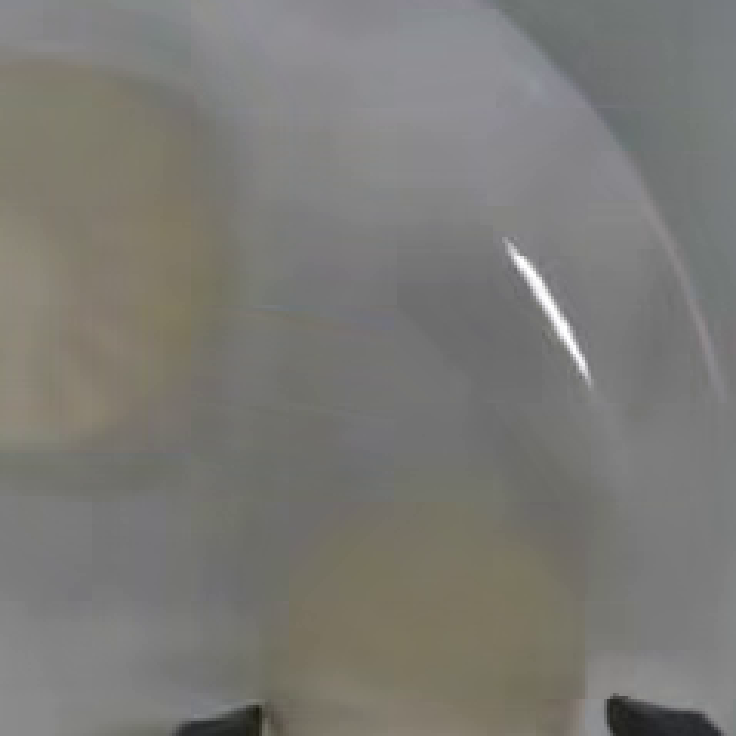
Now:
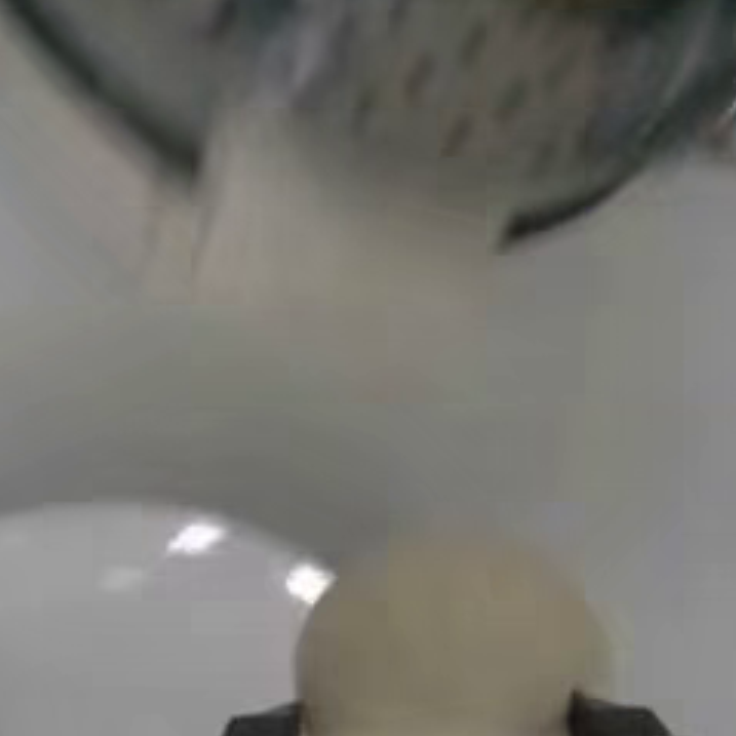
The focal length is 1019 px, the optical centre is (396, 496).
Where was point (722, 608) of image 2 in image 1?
out of view
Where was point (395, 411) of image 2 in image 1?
out of view
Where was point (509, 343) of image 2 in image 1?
out of view
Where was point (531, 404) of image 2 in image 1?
out of view
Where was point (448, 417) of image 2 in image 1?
out of view
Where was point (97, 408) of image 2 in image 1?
out of view
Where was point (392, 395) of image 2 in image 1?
out of view
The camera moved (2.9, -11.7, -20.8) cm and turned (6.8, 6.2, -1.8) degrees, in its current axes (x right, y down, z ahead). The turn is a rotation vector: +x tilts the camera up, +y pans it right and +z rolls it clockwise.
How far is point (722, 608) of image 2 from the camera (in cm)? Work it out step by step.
Same point in image 1: out of view, so can't triangulate
Depth by eye ≈ 55.2 cm
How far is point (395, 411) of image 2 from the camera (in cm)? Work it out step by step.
Same point in image 1: out of view, so can't triangulate
Depth by eye ≈ 48.6 cm
